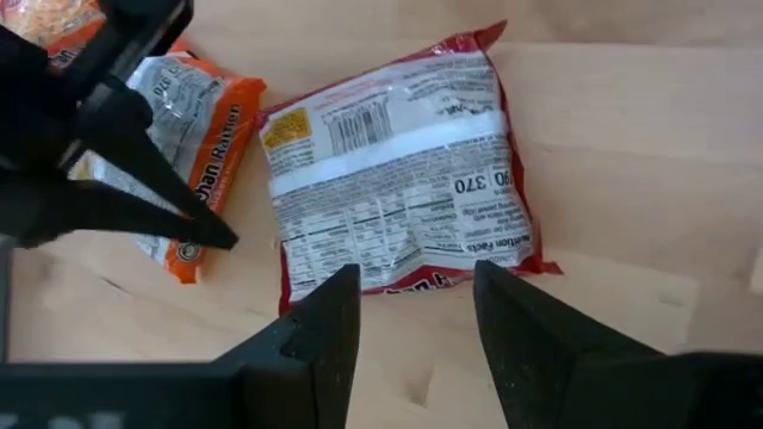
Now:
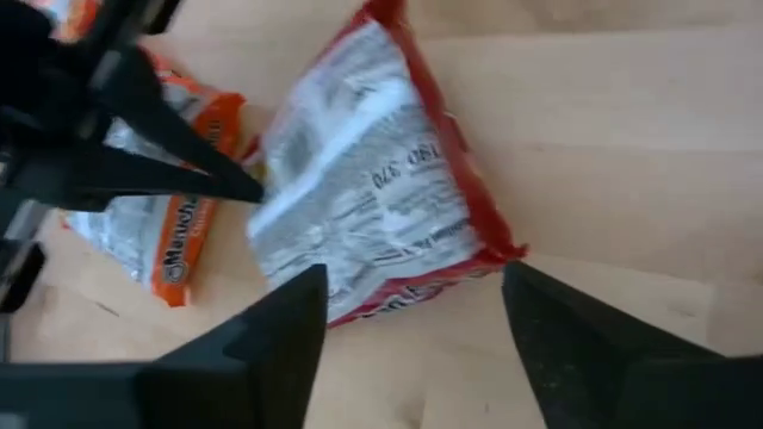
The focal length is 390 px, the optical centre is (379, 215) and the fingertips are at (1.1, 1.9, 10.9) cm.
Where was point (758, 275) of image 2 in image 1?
[739, 273]
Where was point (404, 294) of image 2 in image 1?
[431, 280]
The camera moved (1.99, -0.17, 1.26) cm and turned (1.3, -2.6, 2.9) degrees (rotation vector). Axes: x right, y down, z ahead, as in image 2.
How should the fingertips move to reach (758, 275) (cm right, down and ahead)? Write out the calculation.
In image 1: (739, 273)
Lens distortion: small, but the parallax is too slight for a reliable depth
Estimated depth ≈ 13.1 cm
Right of the camera ≈ 12.9 cm
Down from the camera ≈ 2.0 cm
From the fingertips = (right, down, depth) − fingertips = (12.9, 2.0, 13.1) − (1.1, 1.9, 10.9) = (11.8, 0.1, 2.2) cm
Is that point where the fingertips would close? no
